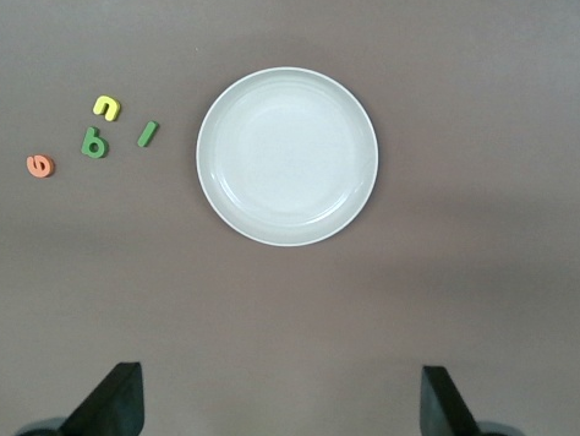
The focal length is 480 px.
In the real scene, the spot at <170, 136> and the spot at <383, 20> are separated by 27 centimeters, point to point.
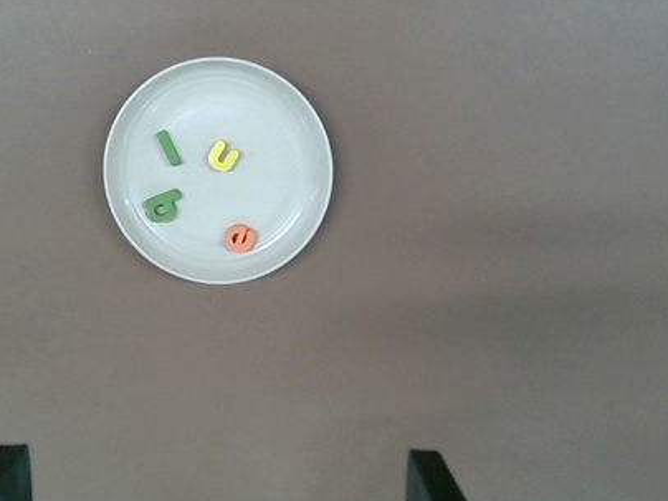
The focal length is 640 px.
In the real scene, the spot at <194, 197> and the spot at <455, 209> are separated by 24 centimeters, point to point.
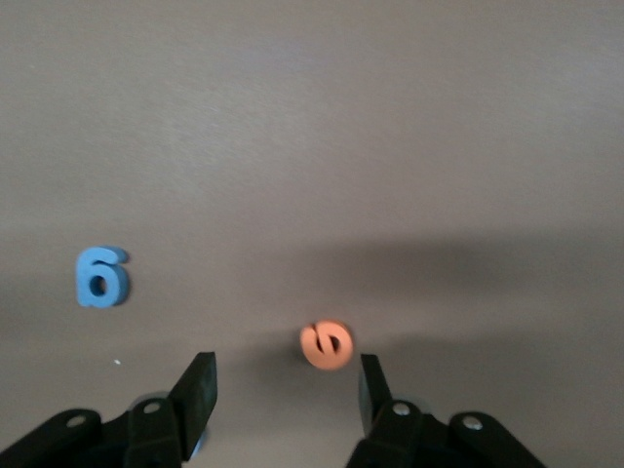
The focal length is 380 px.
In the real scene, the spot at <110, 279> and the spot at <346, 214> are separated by 13 centimeters, point to point.
